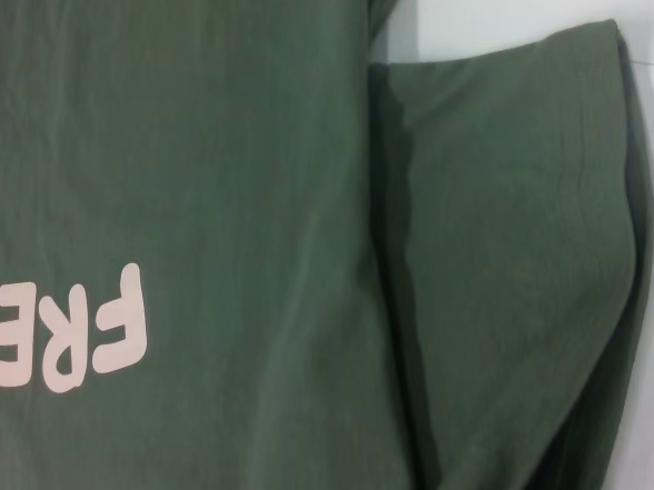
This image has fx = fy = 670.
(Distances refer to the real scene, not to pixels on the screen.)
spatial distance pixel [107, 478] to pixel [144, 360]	5.4 cm.
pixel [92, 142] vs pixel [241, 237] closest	Pixel [241, 237].
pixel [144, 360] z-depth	29.6 cm.
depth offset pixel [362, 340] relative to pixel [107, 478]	-5.8 cm.
